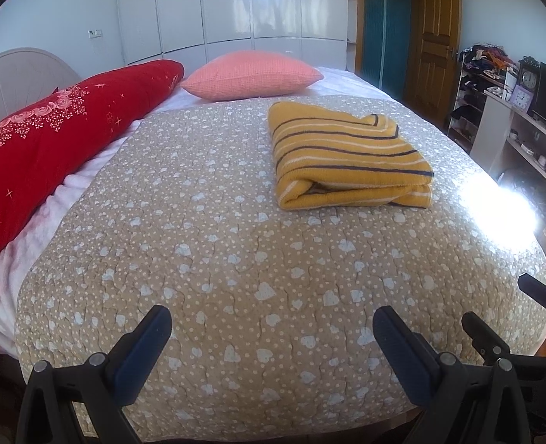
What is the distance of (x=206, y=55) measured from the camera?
5.846 feet

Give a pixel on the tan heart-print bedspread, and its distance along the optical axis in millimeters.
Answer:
(217,268), 232 millimeters

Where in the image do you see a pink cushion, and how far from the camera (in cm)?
(252,74), 61.0 cm

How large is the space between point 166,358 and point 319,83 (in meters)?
1.033

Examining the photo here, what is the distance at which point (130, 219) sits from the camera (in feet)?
0.967

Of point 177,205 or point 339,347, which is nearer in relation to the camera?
point 339,347

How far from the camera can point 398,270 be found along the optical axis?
0.725 ft

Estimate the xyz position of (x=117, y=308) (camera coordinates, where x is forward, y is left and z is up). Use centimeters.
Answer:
(19.0, 15.6, -8.4)

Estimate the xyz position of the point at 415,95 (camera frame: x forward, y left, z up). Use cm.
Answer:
(242.5, -187.7, 170.8)

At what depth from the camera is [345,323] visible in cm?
18.8

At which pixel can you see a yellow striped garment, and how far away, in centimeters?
(347, 157), 27.6 centimeters

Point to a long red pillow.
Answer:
[54, 144]

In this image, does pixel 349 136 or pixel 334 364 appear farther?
pixel 349 136

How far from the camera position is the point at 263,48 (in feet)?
5.811

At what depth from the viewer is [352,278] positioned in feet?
0.711

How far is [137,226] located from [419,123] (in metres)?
0.720

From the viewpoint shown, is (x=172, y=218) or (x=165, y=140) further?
(x=165, y=140)

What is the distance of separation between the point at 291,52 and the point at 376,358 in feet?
7.735

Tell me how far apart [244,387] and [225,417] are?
0.126 ft

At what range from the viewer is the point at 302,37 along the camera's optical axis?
5.581 ft

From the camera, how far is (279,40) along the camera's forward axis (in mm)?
1722
